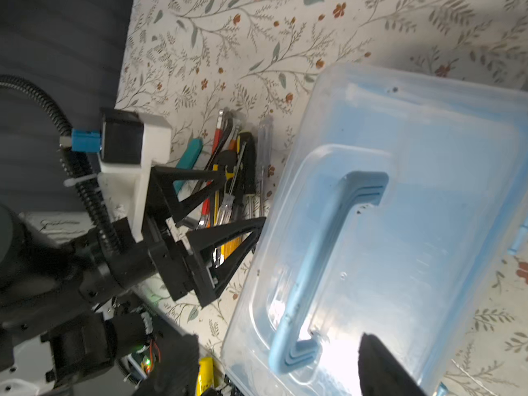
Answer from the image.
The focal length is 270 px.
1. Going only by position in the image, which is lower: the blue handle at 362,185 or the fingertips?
the fingertips
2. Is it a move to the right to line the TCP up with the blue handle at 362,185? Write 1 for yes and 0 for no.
1
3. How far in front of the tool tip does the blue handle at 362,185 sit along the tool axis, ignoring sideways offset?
0.067 metres
